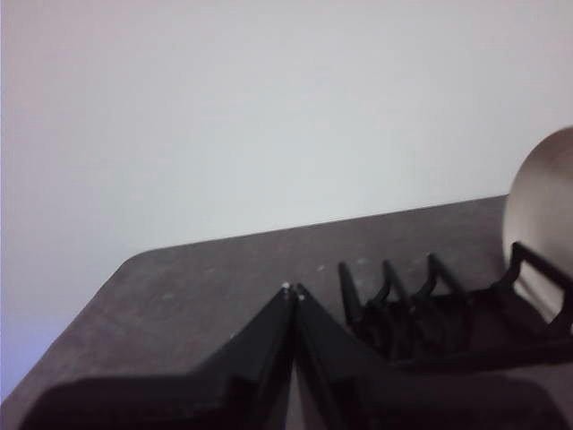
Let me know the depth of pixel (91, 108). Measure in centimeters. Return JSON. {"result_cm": 72.5}
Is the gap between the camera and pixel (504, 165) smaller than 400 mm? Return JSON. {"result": false}
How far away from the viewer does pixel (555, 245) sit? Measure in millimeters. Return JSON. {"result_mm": 436}
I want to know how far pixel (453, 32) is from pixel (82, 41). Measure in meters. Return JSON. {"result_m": 0.636}
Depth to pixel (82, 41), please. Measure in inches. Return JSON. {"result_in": 27.2}
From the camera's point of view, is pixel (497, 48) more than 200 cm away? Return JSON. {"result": false}
